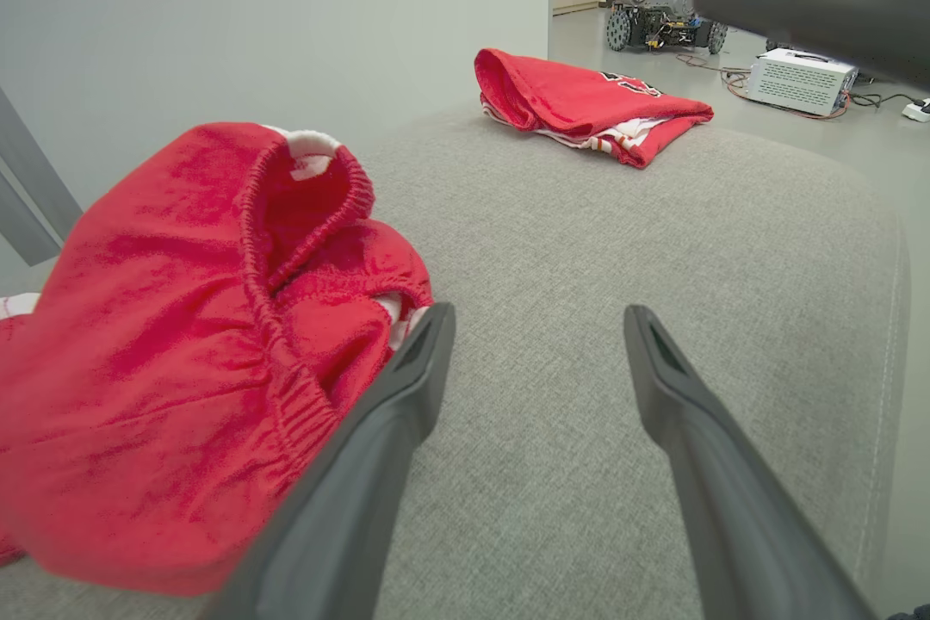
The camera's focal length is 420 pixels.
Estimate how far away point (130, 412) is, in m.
0.112
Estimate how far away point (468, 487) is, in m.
0.148
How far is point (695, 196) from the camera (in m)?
0.316
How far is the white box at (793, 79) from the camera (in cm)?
152.0
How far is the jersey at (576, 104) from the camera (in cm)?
40.2
